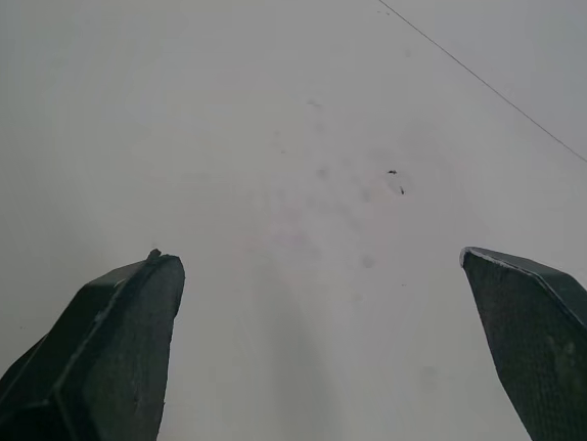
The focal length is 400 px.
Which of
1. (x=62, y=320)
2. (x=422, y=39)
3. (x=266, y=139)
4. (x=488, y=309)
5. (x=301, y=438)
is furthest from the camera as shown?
(x=422, y=39)

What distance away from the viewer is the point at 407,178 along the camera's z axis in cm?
22.4

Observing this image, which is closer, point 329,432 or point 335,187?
point 329,432

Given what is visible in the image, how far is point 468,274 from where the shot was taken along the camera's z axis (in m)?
0.10

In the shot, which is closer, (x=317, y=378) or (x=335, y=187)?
(x=317, y=378)

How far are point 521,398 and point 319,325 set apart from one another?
0.336 feet

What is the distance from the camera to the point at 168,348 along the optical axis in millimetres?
87

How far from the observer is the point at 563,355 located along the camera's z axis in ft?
0.21

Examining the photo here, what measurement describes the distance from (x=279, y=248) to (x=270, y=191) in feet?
0.09

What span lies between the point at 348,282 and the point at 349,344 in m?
0.03

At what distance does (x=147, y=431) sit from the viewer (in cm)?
7.2

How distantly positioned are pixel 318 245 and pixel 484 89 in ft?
0.62

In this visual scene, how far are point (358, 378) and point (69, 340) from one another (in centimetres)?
13.1

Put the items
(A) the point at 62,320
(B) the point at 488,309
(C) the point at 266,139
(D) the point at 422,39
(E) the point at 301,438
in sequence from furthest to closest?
(D) the point at 422,39, (C) the point at 266,139, (E) the point at 301,438, (B) the point at 488,309, (A) the point at 62,320

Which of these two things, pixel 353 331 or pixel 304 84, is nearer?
pixel 353 331

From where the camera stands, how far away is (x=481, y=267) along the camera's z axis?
0.09 meters

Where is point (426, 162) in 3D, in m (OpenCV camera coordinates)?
(0.077, -0.034, 0.234)

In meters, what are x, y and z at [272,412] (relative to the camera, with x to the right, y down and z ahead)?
(-0.008, 0.070, 0.147)

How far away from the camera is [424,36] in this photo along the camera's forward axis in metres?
0.28

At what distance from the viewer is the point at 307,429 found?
150mm

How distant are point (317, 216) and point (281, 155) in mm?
36

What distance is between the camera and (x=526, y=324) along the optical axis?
0.238 ft

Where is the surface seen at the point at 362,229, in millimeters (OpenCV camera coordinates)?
(34, 4, 200)
